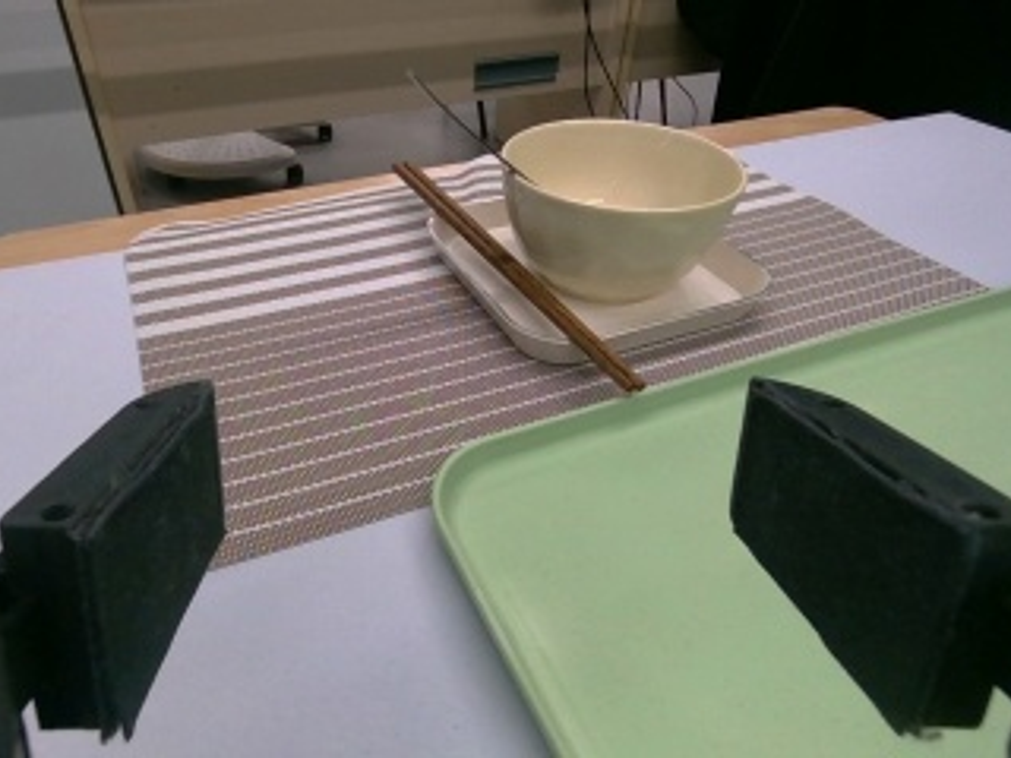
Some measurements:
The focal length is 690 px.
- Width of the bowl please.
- 101 millimeters.
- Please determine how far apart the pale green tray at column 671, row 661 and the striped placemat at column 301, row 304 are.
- 244 millimeters.
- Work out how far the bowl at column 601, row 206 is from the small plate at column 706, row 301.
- 99 millimeters.
